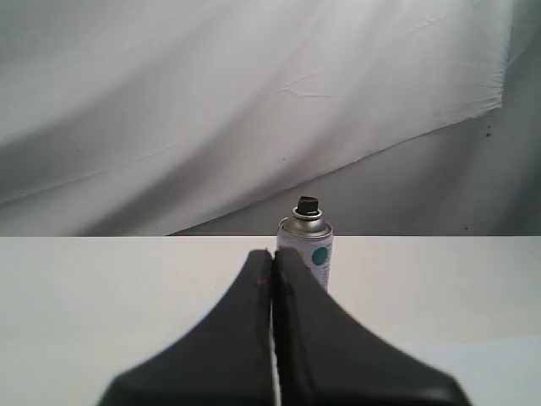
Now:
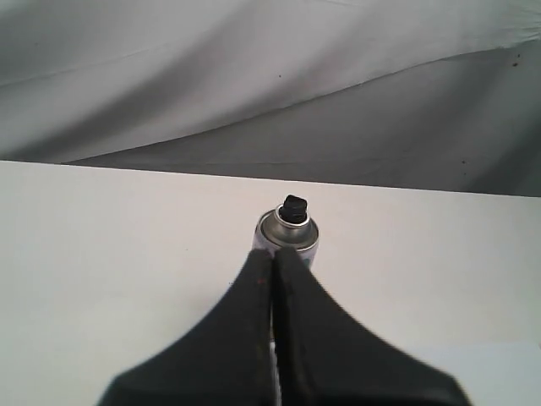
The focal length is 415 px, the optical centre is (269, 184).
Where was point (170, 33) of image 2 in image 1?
[189, 131]
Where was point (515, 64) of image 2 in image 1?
[488, 135]
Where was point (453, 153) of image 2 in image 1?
[455, 219]
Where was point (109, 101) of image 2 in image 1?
[138, 194]
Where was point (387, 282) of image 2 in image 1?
[408, 301]
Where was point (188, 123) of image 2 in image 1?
[207, 208]
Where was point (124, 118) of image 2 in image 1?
[150, 209]
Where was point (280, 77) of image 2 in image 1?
[284, 161]
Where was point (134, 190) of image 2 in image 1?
[165, 251]
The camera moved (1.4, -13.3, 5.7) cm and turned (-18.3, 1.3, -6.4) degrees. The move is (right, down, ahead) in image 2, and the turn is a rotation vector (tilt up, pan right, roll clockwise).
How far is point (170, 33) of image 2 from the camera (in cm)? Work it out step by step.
Match in image 1: (189, 131)
Lens distortion: small
Without the rotation = (189, 131) rotated by (18.3, -1.3, 6.4) degrees = (185, -26)
Parallax in y = -26 - 33 = -59 px
Pixels from centre = -26 - 184 = -210 px
Depth = (focal length * move down - pixels from centre * move ahead) / parallax = (415 * (-13.3) - (-210) * 5.7) / (-59) = (-5519.5 - (-1197)) / (-59) = -4322.5 / (-59) = 73.3 cm
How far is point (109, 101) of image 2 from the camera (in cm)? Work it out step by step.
Match in image 1: (138, 194)
Lens distortion: small
Without the rotation = (138, 194) rotated by (18.3, -1.3, 6.4) degrees = (128, 41)
Parallax in y = 41 - 101 = -60 px
Pixels from centre = 41 - 184 = -143 px
Depth = (focal length * move down - pixels from centre * move ahead) / parallax = (415 * (-13.3) - (-143) * 5.7) / (-60) = (-5519.5 - (-815.1)) / (-60) = -4704.4 / (-60) = 78.4 cm
